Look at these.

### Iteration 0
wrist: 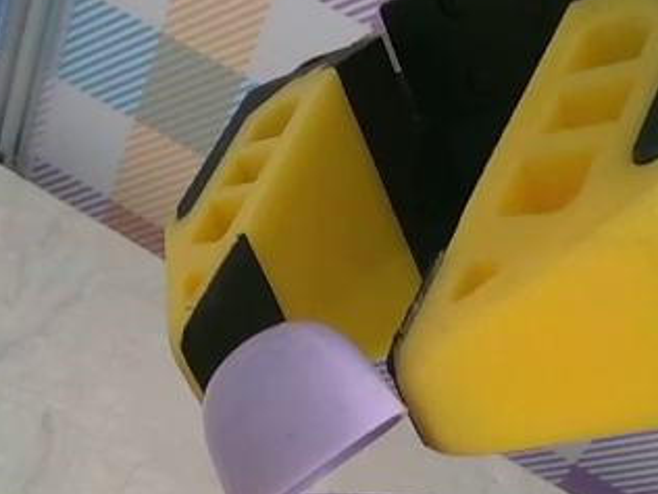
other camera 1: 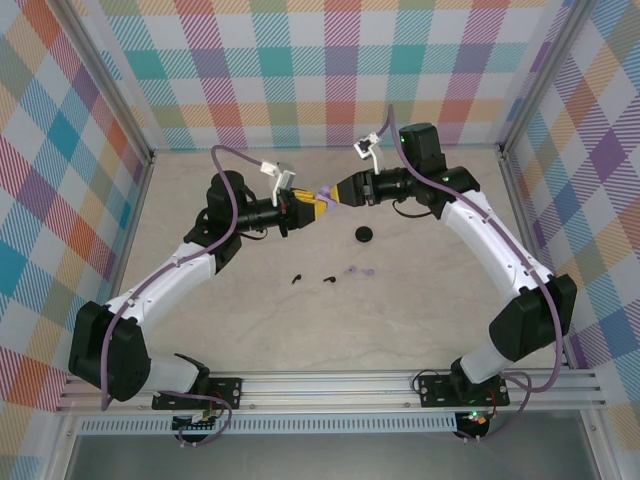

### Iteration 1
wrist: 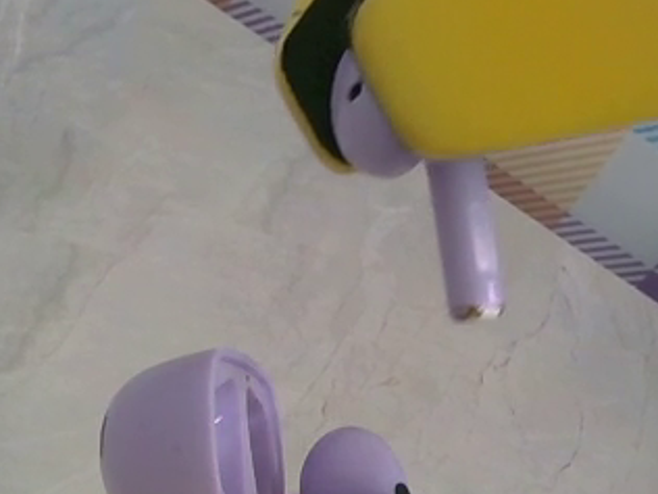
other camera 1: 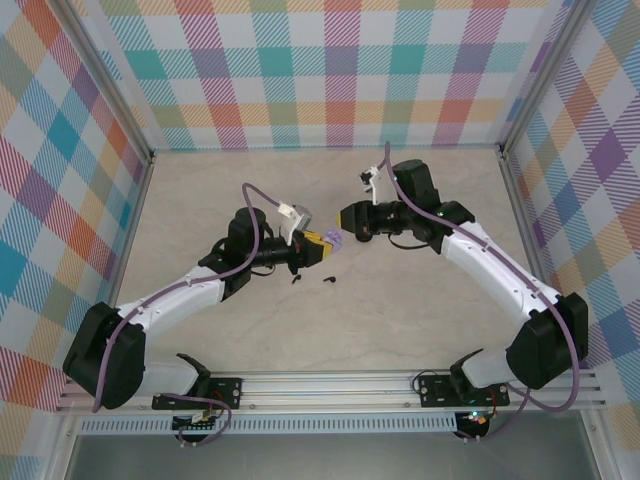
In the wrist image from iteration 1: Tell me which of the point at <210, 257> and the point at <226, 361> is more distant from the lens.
The point at <210, 257>.

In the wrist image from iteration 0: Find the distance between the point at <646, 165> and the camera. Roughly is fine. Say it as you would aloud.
Nine centimetres.

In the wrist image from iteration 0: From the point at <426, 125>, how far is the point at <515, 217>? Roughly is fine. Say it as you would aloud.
Seven centimetres.

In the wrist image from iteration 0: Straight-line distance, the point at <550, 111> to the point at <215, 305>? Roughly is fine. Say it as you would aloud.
Six centimetres.

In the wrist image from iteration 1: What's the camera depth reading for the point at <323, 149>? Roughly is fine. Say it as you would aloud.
Nine centimetres.

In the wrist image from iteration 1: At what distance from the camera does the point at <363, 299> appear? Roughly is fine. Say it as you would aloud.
Forty-eight centimetres.

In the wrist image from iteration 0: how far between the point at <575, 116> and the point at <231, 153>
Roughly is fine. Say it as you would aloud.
Seven centimetres.

